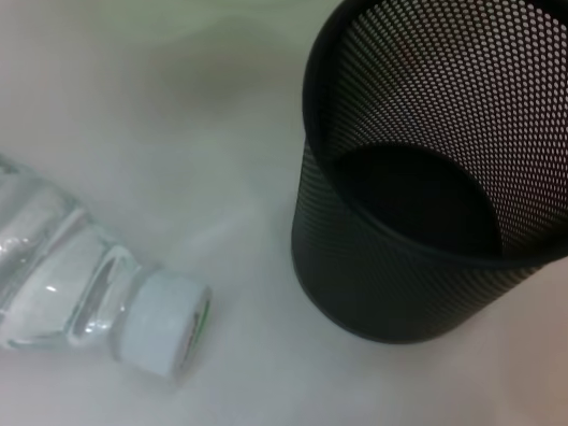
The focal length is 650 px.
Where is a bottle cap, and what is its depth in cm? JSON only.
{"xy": [162, 321], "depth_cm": 19.4}
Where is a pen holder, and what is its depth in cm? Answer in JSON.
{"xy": [457, 186], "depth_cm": 25.7}
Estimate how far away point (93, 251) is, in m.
0.202
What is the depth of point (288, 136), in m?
0.265
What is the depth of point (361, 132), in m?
0.247
